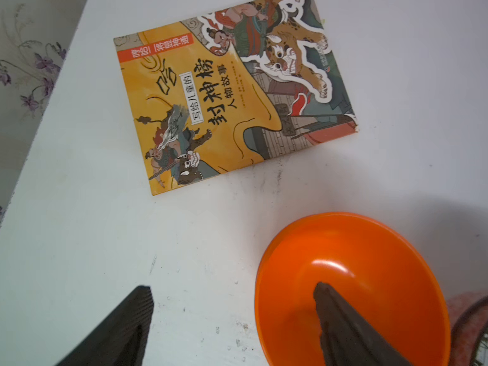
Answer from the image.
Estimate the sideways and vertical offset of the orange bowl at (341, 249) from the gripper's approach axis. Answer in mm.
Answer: The alignment correction needed for the orange bowl at (341, 249) in the tool frame is 86 millimetres to the right and 39 millimetres down.
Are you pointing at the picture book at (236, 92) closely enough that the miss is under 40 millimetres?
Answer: No
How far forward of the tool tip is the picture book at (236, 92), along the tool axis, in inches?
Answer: Something like 7.3 inches.
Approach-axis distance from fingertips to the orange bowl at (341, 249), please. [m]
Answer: The orange bowl at (341, 249) is 0.063 metres ahead.
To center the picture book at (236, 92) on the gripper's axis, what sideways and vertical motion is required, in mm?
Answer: Move the gripper 3 millimetres to the right and 57 millimetres up.
